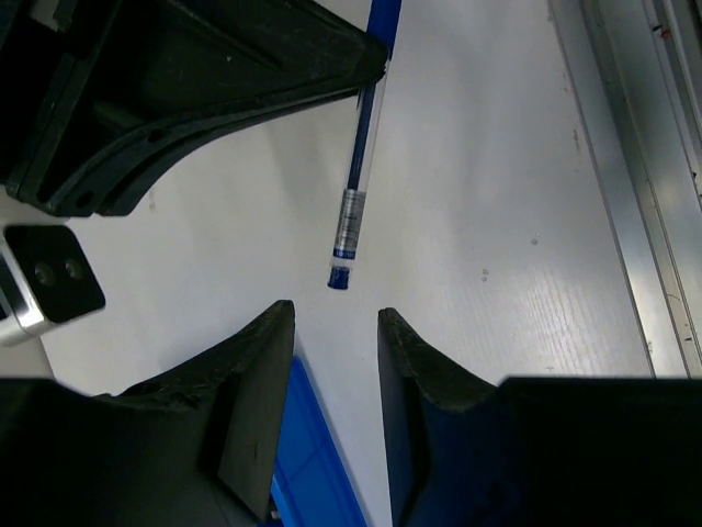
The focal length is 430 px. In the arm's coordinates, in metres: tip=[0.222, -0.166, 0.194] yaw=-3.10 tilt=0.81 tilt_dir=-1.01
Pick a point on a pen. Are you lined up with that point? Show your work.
Pen: pixel (355, 192)
Going straight down, the gripper lands at: (464, 246)
Error right in the picture ≈ -0.001 m
Error up in the picture ≈ 0.041 m
Picture right, in the arm's axes = (cos(yaw), sin(yaw)) = (cos(-3.10), sin(-3.10)) = (-0.999, -0.042)
Picture up, in the arm's axes = (-sin(yaw), cos(yaw)) = (0.042, -0.999)
Move = error right * picture right + error up * picture up = -0.001 * (-0.999, -0.042) + 0.041 * (0.042, -0.999) = (0.003, -0.041) m
Goal = tip + move = (0.222, -0.166) + (0.003, -0.041) = (0.225, -0.207) m
Length of the move = sqrt(0.003^2 + (-0.041)^2) = 0.041 m
Lined up (within 0.02 m)? 0.041 >= 0.02, so no
